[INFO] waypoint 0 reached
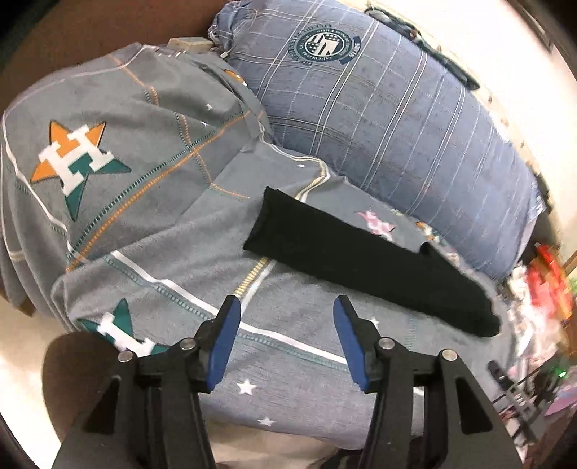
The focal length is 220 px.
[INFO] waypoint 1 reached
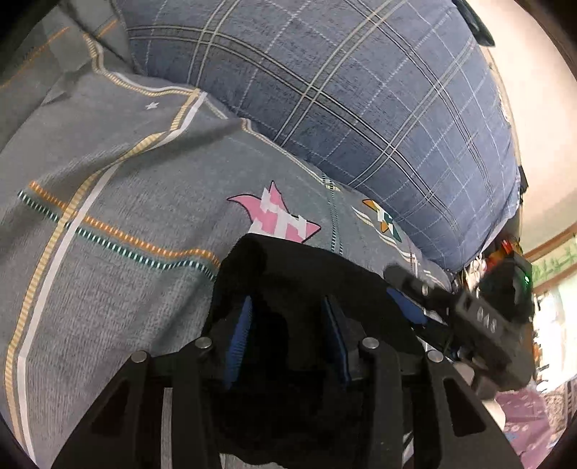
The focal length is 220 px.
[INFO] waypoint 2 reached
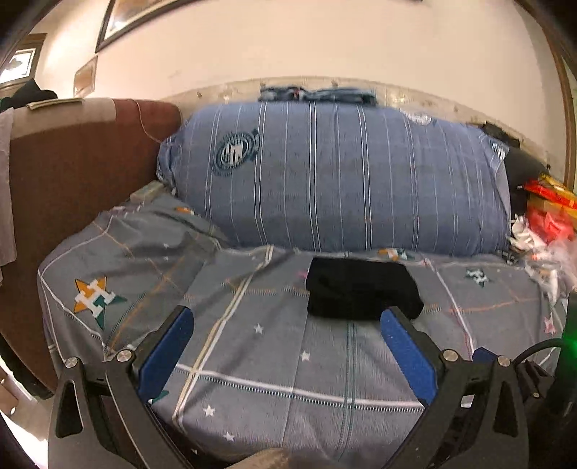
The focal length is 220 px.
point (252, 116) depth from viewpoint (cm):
60.4
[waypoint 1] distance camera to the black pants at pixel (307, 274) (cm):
13.3
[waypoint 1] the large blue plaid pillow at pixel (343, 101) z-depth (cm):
25.0
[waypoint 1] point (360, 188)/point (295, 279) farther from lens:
point (360, 188)
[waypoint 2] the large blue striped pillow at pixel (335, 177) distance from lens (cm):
59.2
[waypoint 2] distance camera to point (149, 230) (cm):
44.3
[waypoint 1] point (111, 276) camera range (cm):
9.4
